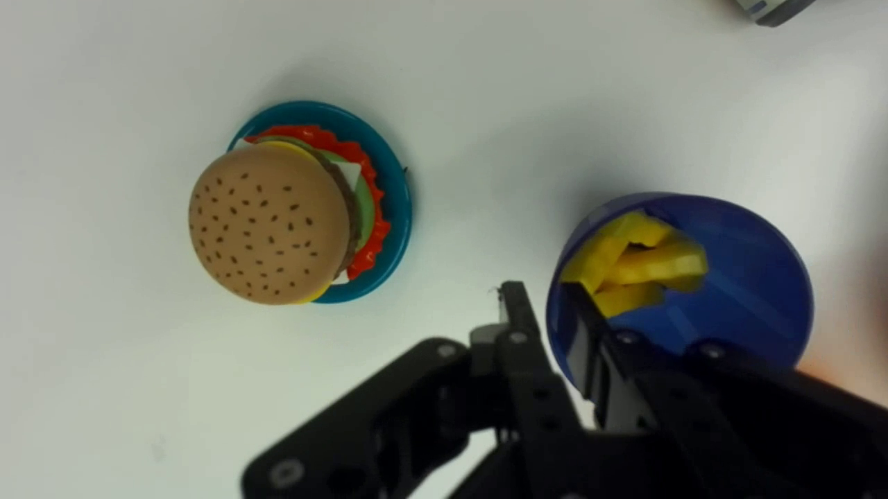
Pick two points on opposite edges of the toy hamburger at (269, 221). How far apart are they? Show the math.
Physical size ~ 7.8 cm
Edges: (195, 249), (375, 182)
Size in pixels = sqrt((375 - 195)**2 + (249 - 182)**2) = 192 px
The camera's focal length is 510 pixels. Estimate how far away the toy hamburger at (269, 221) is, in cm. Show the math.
Distance = focal length * physical size / size in pixels = 510 * 7.8 / 192 = 20.7 cm
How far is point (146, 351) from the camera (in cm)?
30.2
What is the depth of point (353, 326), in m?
0.27
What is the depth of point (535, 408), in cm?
9.4
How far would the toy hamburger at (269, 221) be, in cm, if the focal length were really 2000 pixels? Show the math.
Distance = focal length * physical size / size in pixels = 2000 * 7.8 / 192 = 81.2 cm
